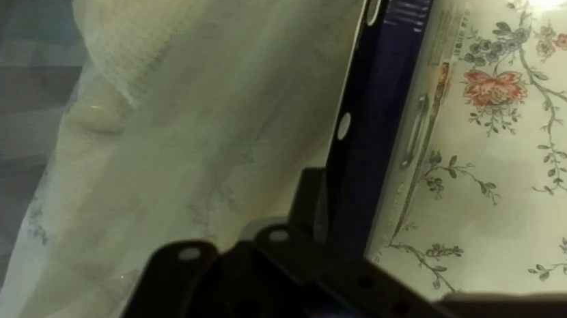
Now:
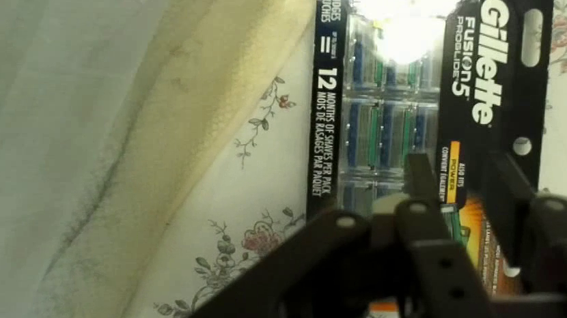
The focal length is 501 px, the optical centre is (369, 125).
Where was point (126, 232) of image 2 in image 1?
[263, 173]
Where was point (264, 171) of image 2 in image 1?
hidden
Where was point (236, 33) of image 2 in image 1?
hidden
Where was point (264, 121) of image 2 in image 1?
hidden
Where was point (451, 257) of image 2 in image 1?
on the gripper
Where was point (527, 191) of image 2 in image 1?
on the gripper
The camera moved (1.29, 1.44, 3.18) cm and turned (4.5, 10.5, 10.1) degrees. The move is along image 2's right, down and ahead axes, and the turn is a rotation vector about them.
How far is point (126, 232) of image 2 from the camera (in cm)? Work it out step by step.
Match in image 1: (263, 173)
Lens distortion: small
Corrected for the turn = (263, 173) rotated by (-4.5, -10.5, -10.1) degrees = (175, 245)
Shift in x = 175 - 126 = 49 px
Pixels from centre = 175 - 369 = -194 px
Depth = (focal length * move right - pixels from centre * move ahead) / shift = (501 * 1.29 - (-194) * 3.18) / 49 = (646.29 - (-616.92)) / 49 = 1263.21 / 49 = 25.8 cm
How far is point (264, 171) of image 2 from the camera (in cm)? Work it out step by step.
Match in image 1: hidden, so can't triangulate
Depth ≈ 29.9 cm
